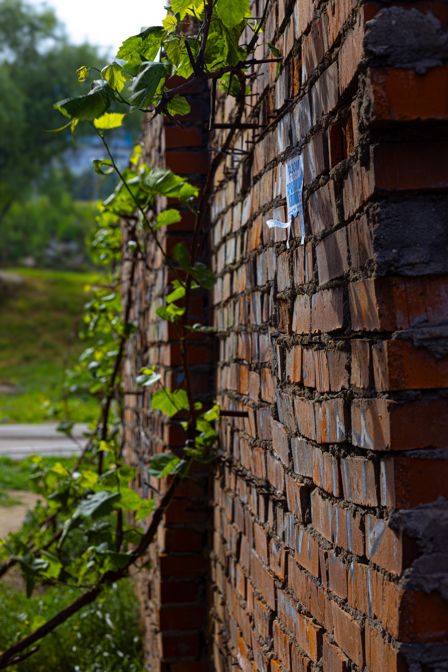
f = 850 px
I'd like the distance from the camera to the green grape leaf @ (88, 102). [m] Number only.
=> 1.3
Which is the more faraway one, the paper flyer on wall @ (293, 197) or the vine stem @ (194, 244)?
=> vine stem
